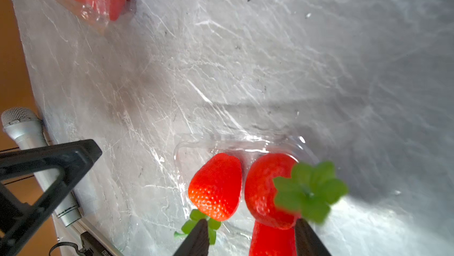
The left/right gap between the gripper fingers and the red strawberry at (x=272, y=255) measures 12 mm right.
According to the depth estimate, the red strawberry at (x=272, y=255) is 109 mm from the camera.
